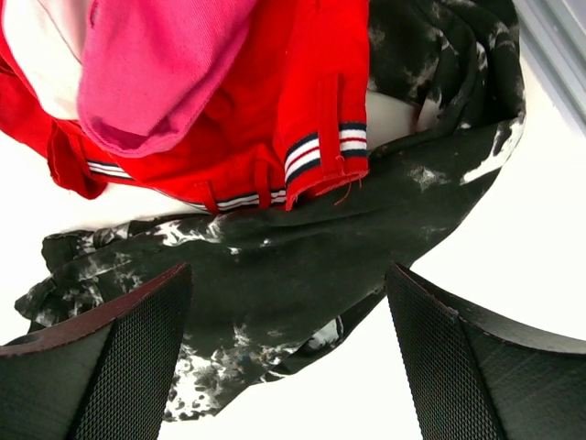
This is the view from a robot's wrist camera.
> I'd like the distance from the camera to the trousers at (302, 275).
Approximately 295mm.
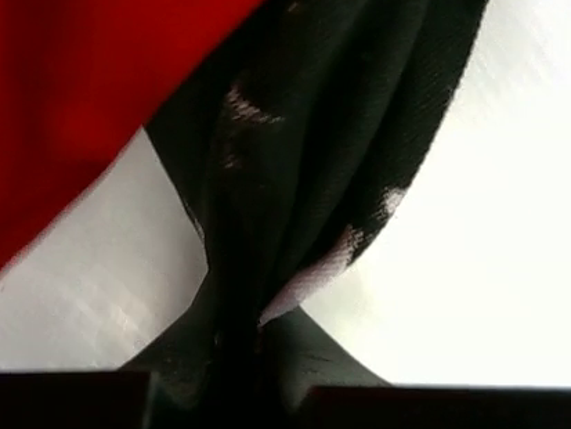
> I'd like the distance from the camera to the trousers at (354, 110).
Approximately 114mm.
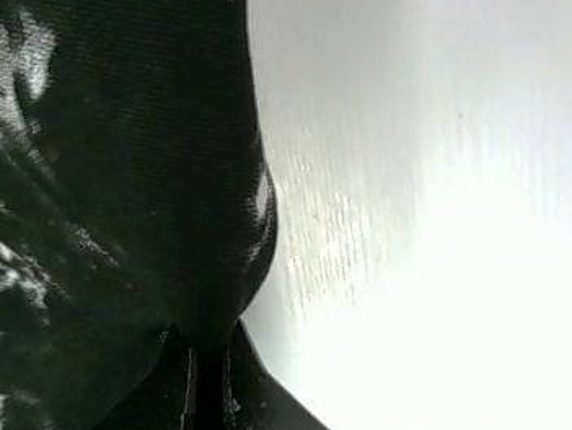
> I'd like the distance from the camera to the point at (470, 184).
Approximately 286mm.
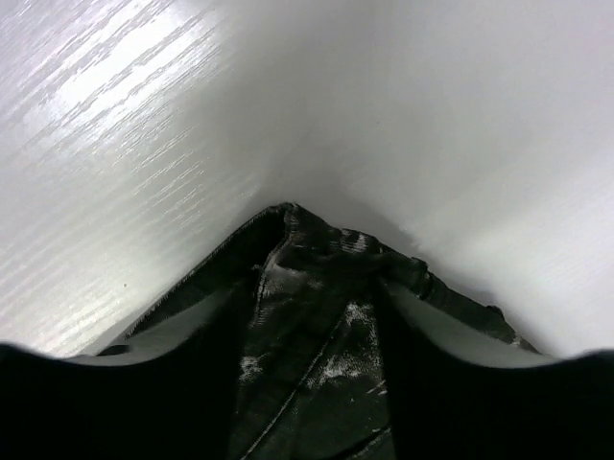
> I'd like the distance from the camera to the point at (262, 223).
Approximately 134mm.
